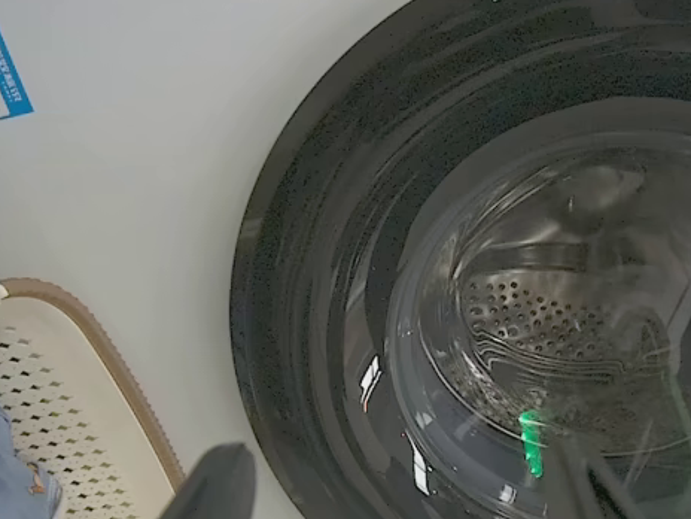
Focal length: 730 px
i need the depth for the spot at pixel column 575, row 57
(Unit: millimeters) roughly 360 mm
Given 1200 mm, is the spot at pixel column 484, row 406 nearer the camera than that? yes
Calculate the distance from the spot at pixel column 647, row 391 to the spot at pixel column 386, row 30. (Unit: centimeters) roughly 30.1 cm
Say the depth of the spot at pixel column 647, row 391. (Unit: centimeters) roughly 48.8 cm
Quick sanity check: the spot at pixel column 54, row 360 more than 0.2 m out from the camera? yes
